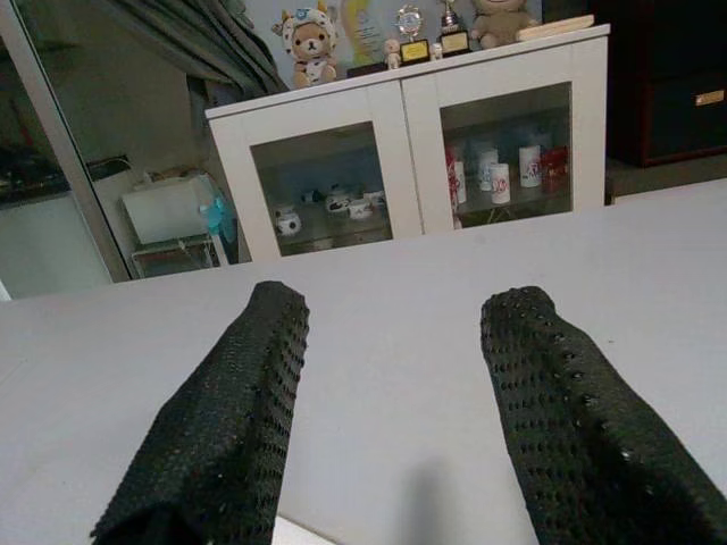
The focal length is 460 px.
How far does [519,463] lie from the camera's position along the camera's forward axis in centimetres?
8.6

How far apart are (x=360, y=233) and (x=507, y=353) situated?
0.881 metres

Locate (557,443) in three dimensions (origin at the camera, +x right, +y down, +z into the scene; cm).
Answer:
(2.9, 2.7, 7.0)

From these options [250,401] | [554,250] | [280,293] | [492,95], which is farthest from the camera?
[492,95]

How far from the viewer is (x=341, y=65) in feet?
3.398

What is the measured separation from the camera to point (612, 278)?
345mm

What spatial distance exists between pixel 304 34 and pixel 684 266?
889 millimetres

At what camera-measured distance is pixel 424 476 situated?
219 millimetres

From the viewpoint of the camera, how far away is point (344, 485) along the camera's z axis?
0.221 metres

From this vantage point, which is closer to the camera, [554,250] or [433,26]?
[554,250]

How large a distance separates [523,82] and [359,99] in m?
0.300

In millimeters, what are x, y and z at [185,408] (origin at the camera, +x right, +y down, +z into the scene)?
(-24, 19, 63)

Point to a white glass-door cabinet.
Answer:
[420,160]

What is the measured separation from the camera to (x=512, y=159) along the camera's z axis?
3.185 feet

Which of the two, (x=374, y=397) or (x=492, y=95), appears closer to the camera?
(x=374, y=397)

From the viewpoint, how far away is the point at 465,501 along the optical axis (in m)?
0.203

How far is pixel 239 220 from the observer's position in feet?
3.168

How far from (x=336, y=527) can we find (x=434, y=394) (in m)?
0.096
